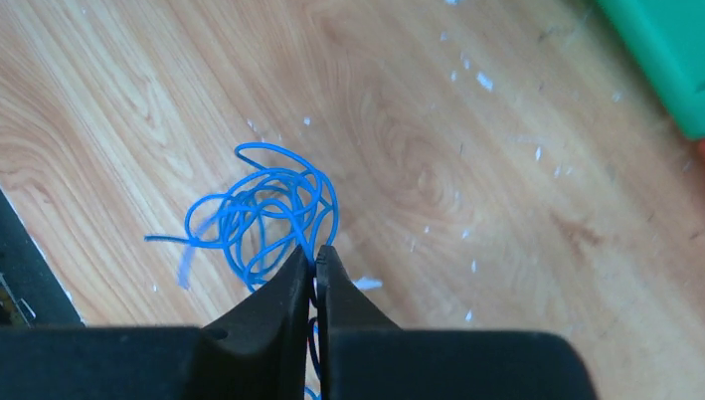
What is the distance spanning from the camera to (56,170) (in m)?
0.196

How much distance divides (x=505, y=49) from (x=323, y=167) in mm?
94

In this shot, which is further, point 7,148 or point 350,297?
point 7,148

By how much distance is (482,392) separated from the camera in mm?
32

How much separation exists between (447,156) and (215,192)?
0.104 metres

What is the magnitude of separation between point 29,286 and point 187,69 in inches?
5.44

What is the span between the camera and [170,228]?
19.2cm

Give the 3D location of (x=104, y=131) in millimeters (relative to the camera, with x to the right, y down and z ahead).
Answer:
(-117, -32, 196)

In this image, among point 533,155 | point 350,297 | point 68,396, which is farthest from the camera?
point 533,155

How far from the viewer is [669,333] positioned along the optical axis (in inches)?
6.99

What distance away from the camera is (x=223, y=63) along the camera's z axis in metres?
0.194

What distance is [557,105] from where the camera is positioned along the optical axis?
0.184m

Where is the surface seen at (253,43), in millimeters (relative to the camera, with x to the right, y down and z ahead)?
(-46, -72, 193)

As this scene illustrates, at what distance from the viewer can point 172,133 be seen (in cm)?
19.4

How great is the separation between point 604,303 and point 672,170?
6.2cm

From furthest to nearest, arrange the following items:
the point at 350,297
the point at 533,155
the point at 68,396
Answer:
the point at 533,155
the point at 350,297
the point at 68,396

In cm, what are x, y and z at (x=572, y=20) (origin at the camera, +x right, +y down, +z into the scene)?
(9.4, -7.7, 18.5)

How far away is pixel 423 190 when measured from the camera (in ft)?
0.610

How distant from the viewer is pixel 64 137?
0.197 meters

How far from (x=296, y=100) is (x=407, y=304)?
10.2cm

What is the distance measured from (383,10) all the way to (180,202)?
12.6cm

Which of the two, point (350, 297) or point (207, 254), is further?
point (207, 254)
